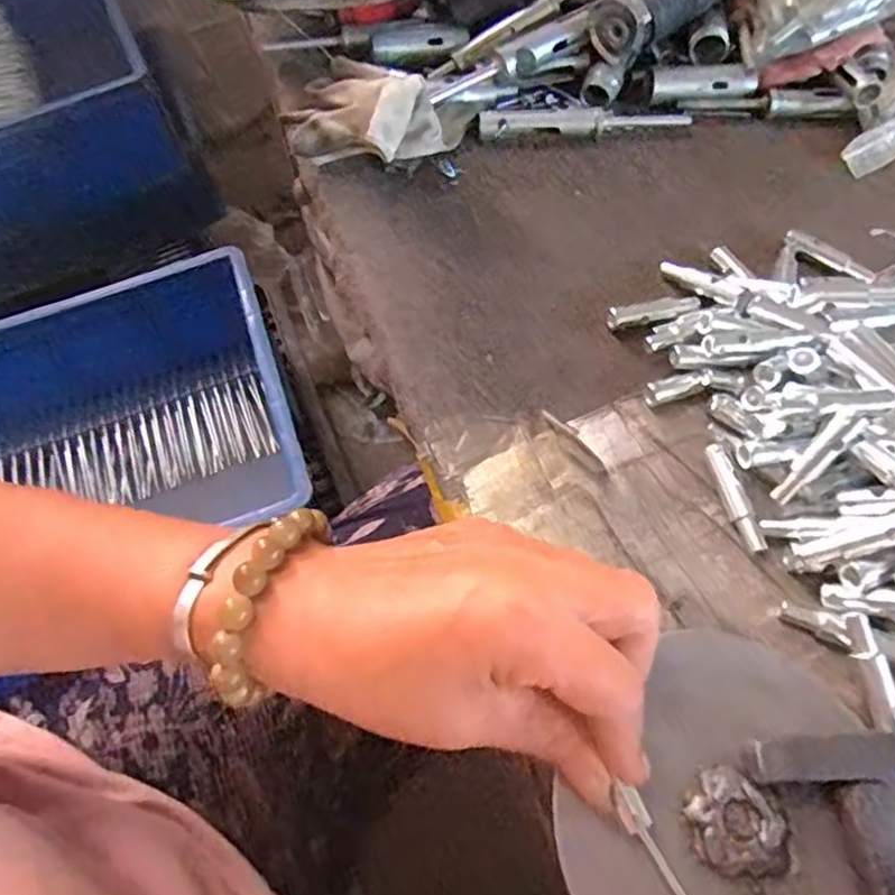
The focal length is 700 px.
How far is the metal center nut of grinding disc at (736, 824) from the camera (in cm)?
24.9
